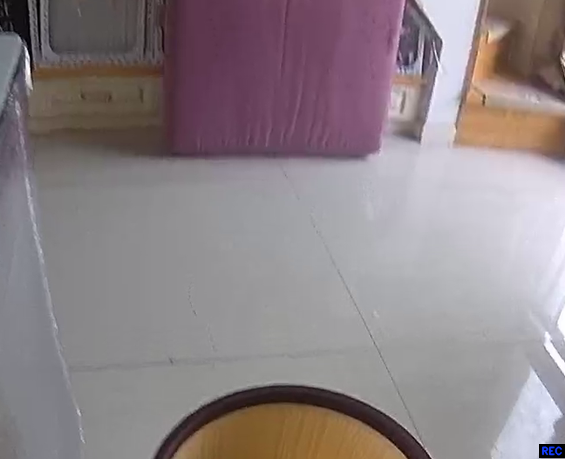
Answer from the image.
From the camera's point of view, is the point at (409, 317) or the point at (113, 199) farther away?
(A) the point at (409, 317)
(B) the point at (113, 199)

B

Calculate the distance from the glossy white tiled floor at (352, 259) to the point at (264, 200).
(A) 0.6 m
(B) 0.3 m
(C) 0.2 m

B

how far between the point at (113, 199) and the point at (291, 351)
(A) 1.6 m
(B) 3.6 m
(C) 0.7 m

C

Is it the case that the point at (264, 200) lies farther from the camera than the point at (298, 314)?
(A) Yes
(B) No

A

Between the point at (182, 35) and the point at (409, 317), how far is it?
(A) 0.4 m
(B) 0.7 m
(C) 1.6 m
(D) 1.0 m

D

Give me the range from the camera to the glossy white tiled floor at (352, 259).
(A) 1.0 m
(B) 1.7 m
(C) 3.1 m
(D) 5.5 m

B

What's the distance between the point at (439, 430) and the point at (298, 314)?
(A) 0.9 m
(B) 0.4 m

B

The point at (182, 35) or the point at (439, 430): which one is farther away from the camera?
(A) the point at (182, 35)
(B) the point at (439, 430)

A

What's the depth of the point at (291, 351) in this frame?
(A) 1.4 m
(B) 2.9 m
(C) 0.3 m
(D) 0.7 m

A

